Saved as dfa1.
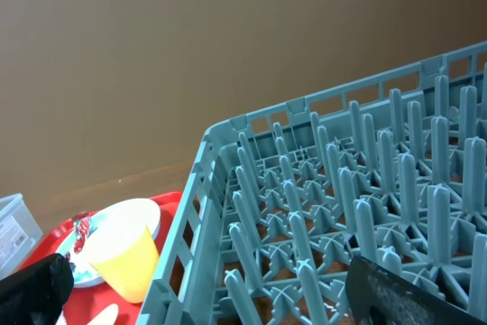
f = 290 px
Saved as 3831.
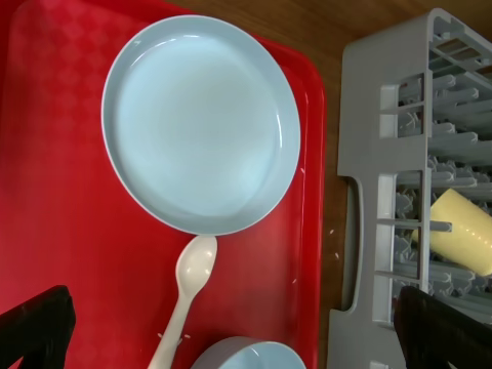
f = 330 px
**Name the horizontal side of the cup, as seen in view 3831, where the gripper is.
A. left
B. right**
A

